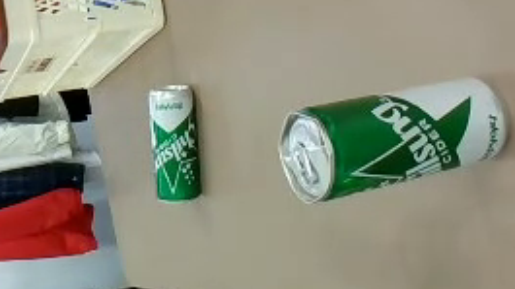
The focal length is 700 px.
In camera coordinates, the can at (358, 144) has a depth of 13.8 inches.
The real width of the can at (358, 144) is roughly 1.9 inches.
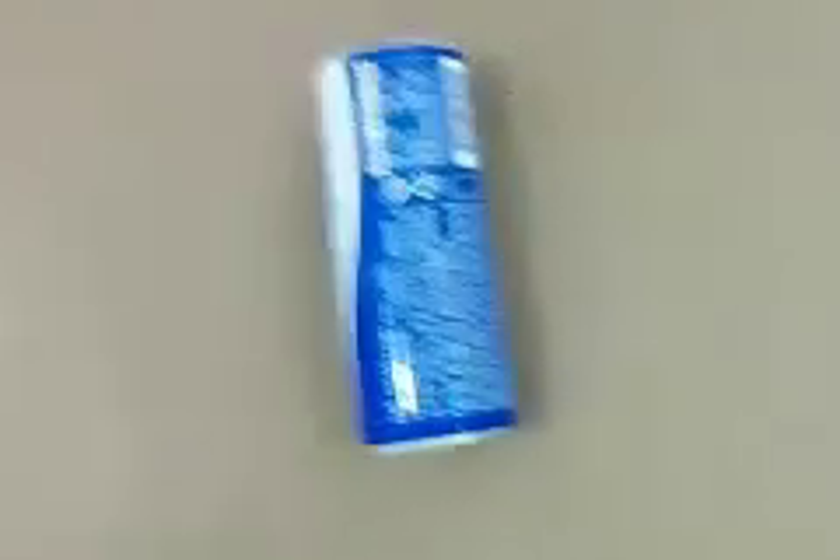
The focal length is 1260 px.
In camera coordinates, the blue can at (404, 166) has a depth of 15.4 inches.
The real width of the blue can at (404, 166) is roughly 2.1 inches.
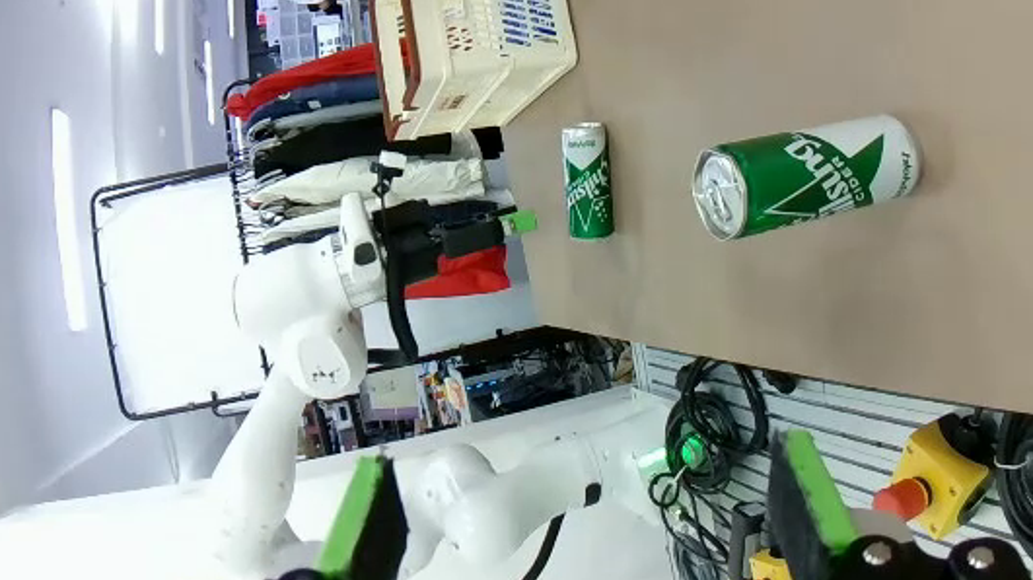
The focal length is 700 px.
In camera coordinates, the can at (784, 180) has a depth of 13.9 inches.
